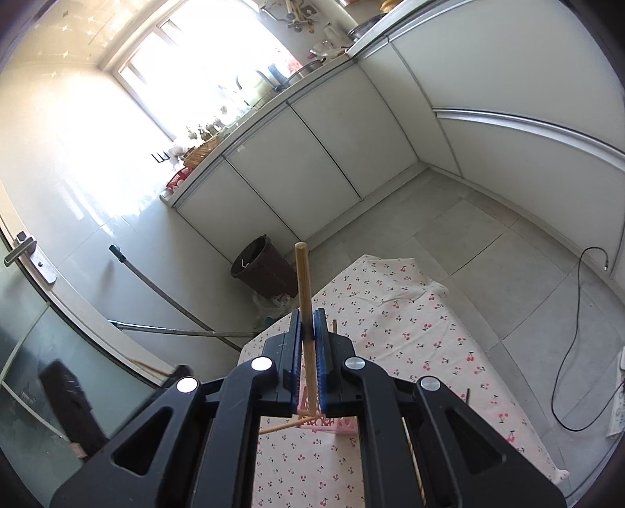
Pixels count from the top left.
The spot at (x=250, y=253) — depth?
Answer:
Its depth is about 1.259 m.
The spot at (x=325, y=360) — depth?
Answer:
Its depth is about 0.084 m.
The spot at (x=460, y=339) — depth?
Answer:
Its depth is about 0.325 m.
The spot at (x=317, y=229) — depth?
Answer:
Its depth is about 1.324 m.
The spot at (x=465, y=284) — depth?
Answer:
Its depth is about 0.639 m.
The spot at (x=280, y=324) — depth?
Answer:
Its depth is about 0.665 m.
